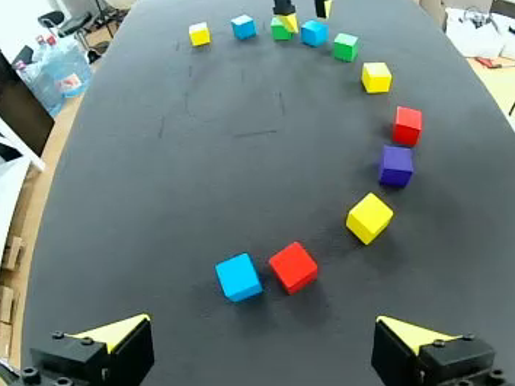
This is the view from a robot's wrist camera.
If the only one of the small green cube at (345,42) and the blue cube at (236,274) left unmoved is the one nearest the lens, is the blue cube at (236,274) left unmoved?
yes
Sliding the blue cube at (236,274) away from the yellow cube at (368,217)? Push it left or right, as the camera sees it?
left
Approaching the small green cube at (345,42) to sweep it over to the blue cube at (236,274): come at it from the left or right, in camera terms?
right
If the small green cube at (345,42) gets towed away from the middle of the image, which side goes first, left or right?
right
